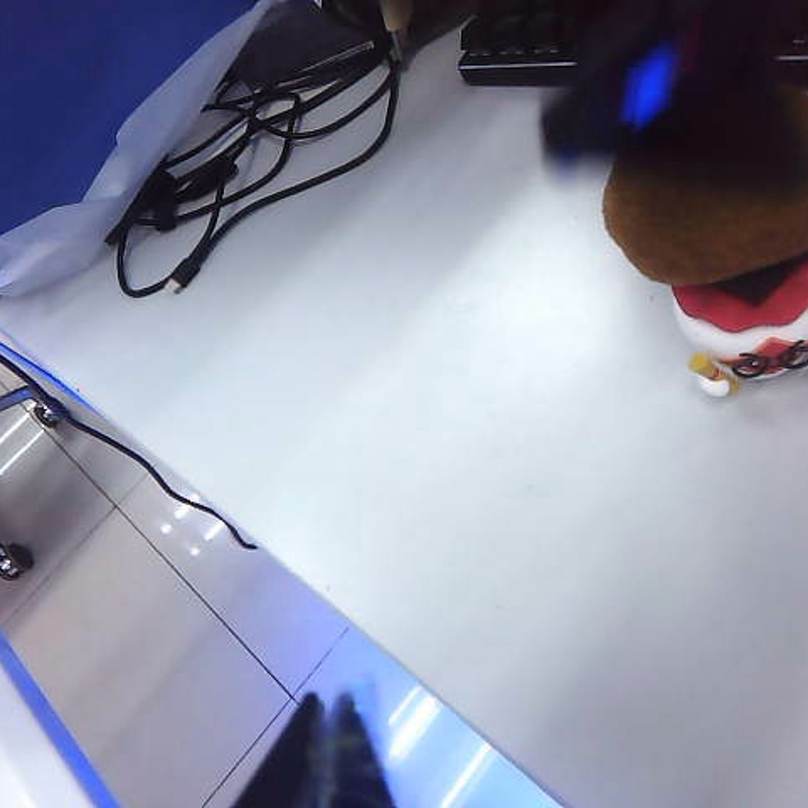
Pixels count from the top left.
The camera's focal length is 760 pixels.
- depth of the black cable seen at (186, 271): 49 centimeters
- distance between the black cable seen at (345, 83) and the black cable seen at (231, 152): 10 centimeters
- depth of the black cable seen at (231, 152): 55 centimeters
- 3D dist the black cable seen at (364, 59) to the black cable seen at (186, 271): 20 centimeters
